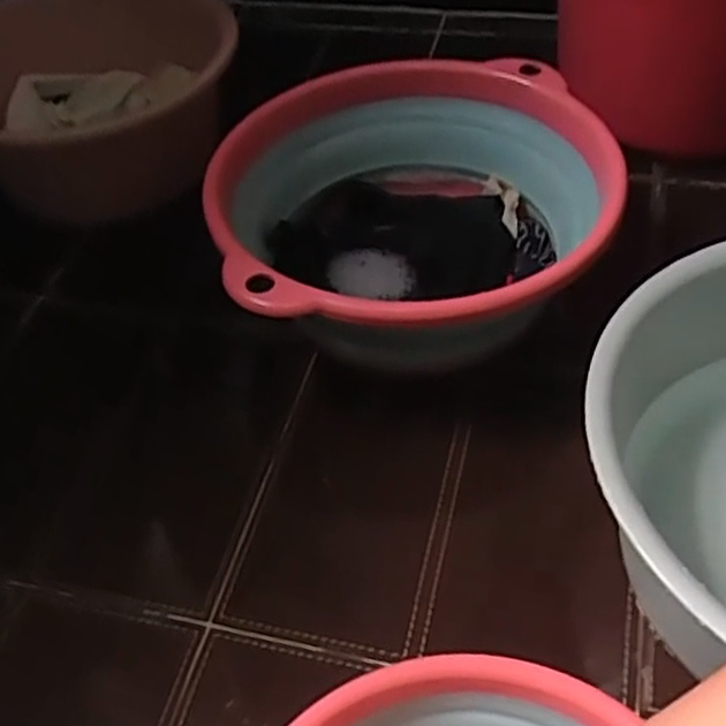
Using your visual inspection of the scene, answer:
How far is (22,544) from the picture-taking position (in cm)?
98.6

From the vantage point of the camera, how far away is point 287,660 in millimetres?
558

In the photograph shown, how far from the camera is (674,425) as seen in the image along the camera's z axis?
2.043ft

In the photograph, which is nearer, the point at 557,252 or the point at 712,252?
the point at 712,252

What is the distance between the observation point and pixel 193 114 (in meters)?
0.890

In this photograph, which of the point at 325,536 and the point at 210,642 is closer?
the point at 210,642

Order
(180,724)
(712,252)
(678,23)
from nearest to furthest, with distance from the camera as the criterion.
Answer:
(180,724) → (712,252) → (678,23)

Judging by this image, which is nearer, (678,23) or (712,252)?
(712,252)

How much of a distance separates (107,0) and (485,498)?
0.723m

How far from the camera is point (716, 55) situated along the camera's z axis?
0.948 meters

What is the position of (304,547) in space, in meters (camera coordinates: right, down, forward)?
(-0.057, 0.181, 0.784)

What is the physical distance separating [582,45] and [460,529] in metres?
0.583

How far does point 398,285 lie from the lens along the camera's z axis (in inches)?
30.09

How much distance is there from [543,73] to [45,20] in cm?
58.2

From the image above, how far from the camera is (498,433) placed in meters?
0.737

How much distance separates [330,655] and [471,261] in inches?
15.26

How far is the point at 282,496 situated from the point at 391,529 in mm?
111

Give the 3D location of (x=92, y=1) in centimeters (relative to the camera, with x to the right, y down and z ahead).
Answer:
(-31.5, -42.0, 97.3)

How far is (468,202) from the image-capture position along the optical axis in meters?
0.833

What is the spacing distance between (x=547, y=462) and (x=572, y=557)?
92 mm

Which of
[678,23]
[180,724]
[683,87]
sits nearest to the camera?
[180,724]

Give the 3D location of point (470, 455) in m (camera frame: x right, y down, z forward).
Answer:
(0.099, 0.085, 0.736)

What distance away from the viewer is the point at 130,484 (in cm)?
99.2
